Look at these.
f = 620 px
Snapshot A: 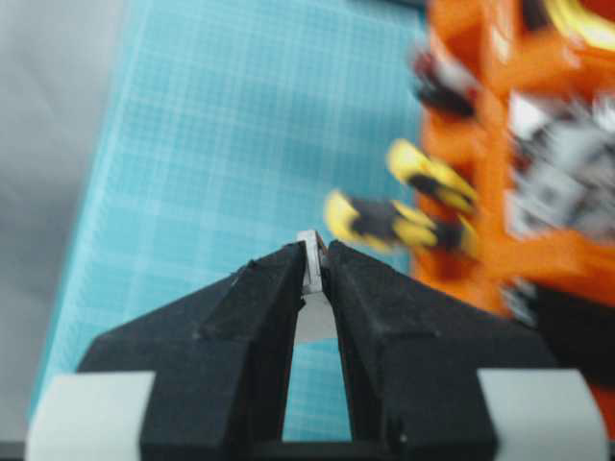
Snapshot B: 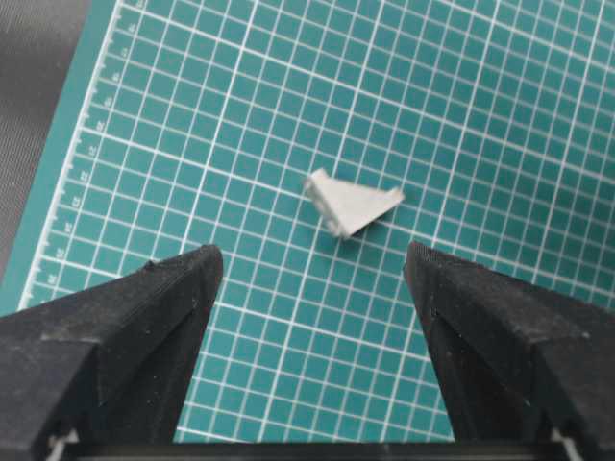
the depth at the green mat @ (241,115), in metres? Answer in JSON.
{"answer_m": 0.25}
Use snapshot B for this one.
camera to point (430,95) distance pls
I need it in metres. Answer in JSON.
{"answer_m": 0.27}
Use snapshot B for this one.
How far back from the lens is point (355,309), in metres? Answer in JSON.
{"answer_m": 0.26}
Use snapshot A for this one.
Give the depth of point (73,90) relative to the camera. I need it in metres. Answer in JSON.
{"answer_m": 0.56}
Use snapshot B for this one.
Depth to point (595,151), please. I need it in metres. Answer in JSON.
{"answer_m": 0.29}
